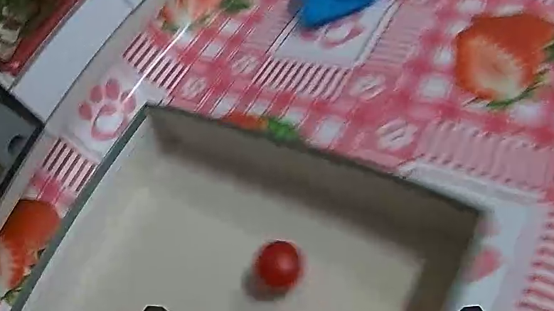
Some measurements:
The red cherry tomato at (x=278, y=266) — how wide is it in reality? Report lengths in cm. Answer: 2.1 centimetres
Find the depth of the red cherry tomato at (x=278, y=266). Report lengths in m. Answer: 0.191 metres
